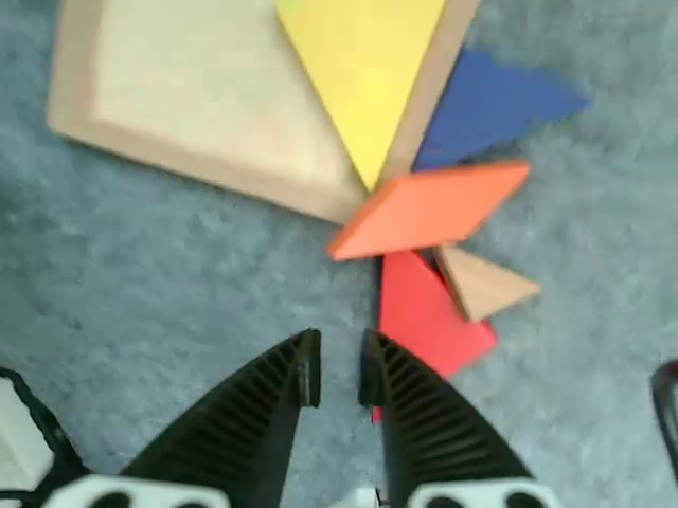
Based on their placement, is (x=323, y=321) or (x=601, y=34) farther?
(x=323, y=321)

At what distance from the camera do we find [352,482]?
23.9cm

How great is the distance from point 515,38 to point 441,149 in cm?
4.2

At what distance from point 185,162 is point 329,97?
55 mm

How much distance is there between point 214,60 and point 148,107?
0.028 m

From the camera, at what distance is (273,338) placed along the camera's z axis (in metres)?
0.204

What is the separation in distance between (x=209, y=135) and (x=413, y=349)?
0.368ft

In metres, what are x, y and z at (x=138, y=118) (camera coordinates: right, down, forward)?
(-0.073, -0.047, 0.164)

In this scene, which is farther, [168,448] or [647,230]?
[647,230]

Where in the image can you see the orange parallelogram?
(428, 206)

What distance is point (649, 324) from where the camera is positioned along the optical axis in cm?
19.8

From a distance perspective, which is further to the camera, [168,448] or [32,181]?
[32,181]

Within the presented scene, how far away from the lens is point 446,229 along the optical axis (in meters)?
0.169

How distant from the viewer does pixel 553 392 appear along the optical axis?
0.214 m

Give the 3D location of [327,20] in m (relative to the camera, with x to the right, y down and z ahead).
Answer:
(-0.007, -0.071, 0.145)

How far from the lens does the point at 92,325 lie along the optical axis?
20.2 centimetres

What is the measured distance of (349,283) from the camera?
7.56 inches

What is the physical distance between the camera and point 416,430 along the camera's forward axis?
90mm
